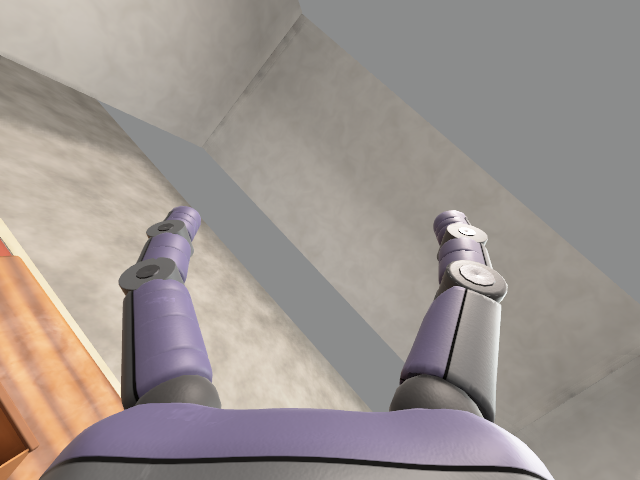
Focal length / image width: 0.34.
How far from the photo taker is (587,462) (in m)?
3.161

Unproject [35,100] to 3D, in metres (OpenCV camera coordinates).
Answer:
(-2.848, -1.396, 2.368)

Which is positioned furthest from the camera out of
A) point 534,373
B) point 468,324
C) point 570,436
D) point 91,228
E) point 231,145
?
point 231,145

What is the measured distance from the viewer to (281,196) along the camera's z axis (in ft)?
16.340

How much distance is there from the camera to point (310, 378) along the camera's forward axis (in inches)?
89.48

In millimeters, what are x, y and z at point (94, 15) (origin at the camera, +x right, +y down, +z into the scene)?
(-2630, -2618, 2759)

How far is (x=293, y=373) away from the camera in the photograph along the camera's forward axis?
215.7 cm

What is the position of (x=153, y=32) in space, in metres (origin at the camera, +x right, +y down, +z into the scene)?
(-2.289, -2.853, 3.253)

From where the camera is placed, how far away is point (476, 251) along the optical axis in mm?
97

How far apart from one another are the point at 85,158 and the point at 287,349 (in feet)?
8.805

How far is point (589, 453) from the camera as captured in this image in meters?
3.213

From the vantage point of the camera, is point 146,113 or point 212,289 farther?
point 146,113

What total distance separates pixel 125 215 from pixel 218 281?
3.235ft

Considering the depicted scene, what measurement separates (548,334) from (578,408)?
3.622ft

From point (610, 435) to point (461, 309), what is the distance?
5.632m

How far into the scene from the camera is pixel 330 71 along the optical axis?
4615mm

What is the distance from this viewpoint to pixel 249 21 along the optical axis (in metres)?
4.053

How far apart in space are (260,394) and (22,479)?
159.7 cm

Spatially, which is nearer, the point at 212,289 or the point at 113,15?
the point at 212,289

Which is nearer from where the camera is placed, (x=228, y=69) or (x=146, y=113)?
(x=146, y=113)

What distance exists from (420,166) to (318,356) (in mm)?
3626

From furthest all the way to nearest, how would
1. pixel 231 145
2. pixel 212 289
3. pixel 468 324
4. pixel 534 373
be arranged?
1. pixel 231 145
2. pixel 534 373
3. pixel 212 289
4. pixel 468 324

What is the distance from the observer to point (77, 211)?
69.77 inches
